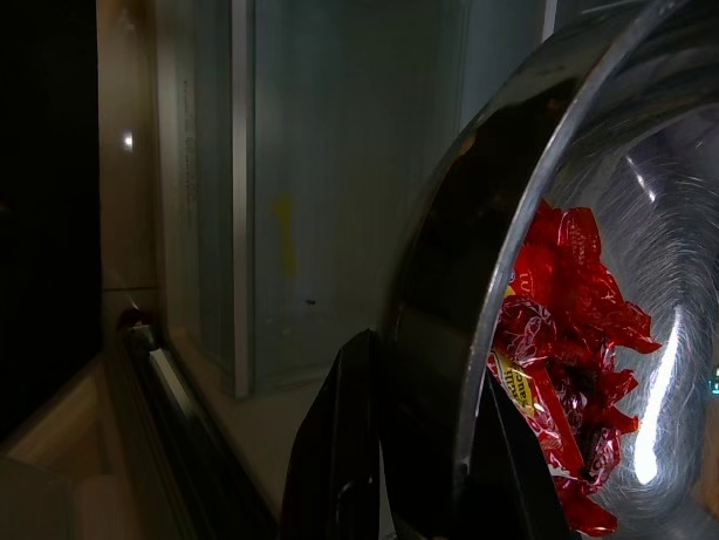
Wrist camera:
Where along the depth axis is point (522, 425), counting from the camera in centimeters? 7.2
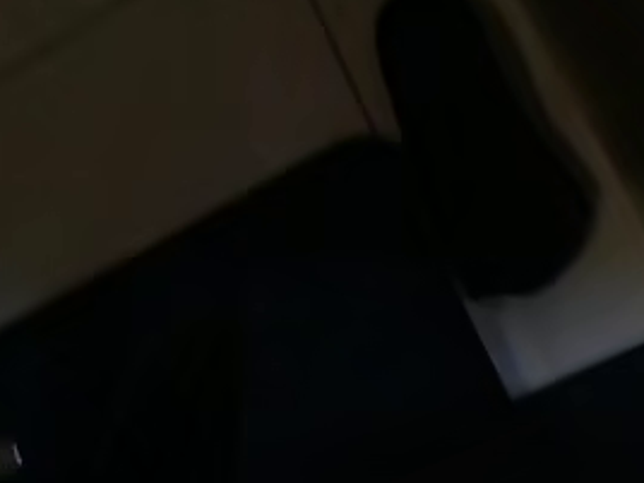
Where along the depth axis is point (193, 222), counting from the camera in centimeters? 70.2
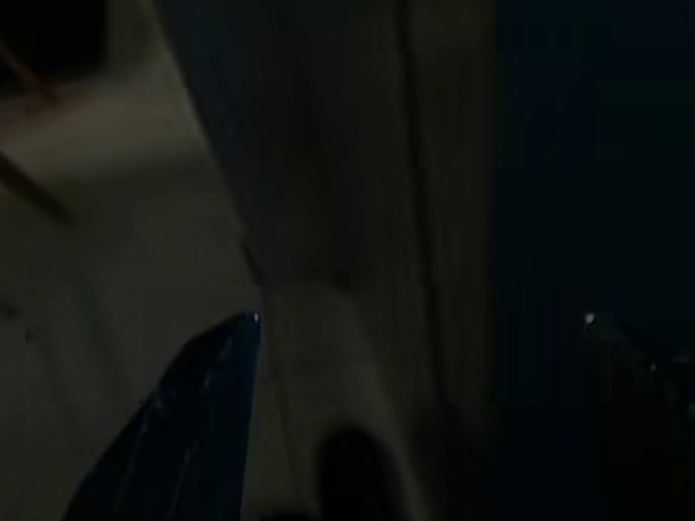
Where along the depth axis is point (274, 228), counting from the camera in centimeters? 94.8
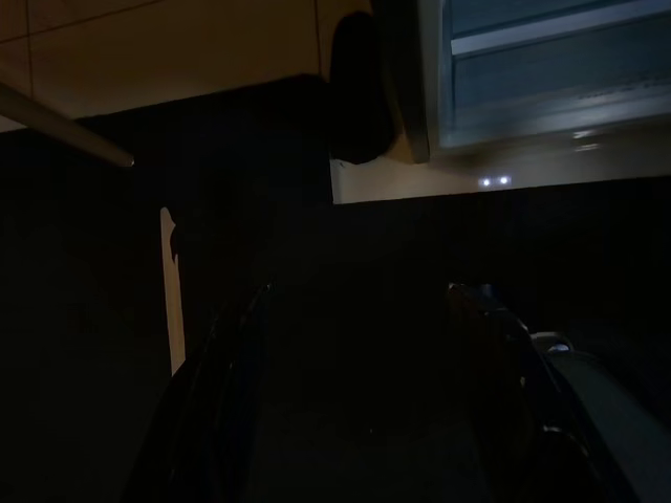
Where along the depth axis is point (259, 174), counting from the camera in centimeters? 68.1
